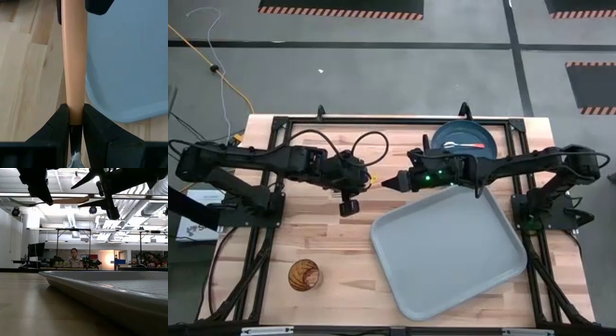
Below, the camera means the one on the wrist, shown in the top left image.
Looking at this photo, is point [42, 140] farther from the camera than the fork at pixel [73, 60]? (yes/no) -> no
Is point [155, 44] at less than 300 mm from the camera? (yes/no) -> no
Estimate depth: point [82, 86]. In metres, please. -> 0.102 m
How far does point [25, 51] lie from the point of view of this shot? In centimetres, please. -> 32.2 cm
